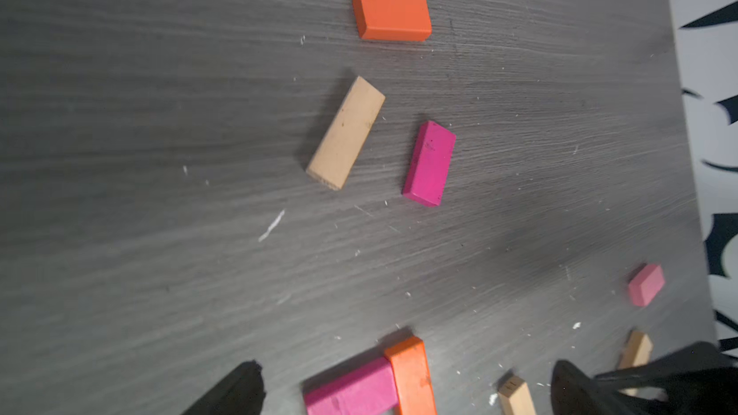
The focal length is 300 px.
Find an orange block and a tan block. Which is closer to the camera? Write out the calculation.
Orange block: at (392, 15), depth ≈ 22.8 cm
Tan block: at (336, 154), depth ≈ 20.1 cm
Compare the depths: 20.1 < 22.8
Closer to the camera: tan block
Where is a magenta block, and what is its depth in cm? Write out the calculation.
Position in the image: (434, 145)
Edge pixels: (420, 203), (440, 126)
Span in pixels = √((440 − 420)² + (203 − 126)²) = 80 px
Actual span ≈ 6.2 cm
Depth = focal length × actual span ÷ span in pixels = 300 × 6.2 ÷ 80 = 23.2 cm
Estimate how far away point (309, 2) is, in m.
0.21
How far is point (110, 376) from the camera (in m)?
0.15
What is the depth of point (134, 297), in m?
0.16
